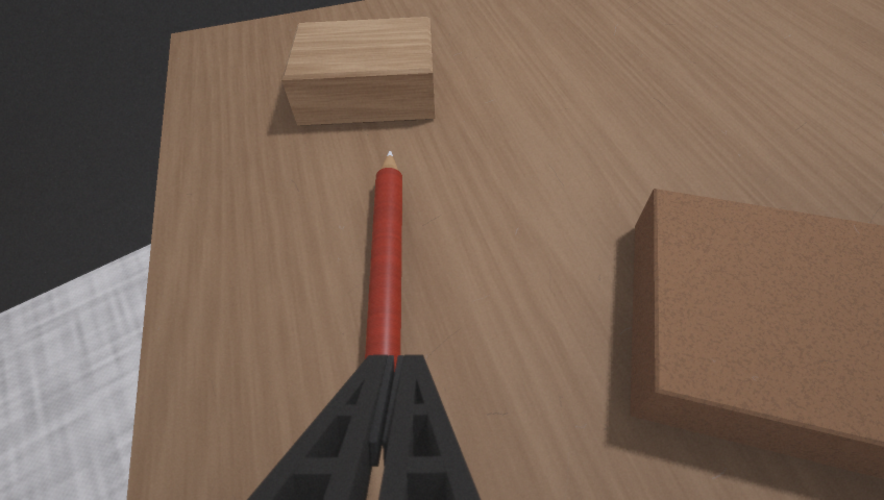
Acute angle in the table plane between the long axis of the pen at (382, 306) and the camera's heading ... 0 degrees
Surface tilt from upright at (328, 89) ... 0 degrees
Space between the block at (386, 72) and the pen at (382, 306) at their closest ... 2.6 cm
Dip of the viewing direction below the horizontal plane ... 54 degrees
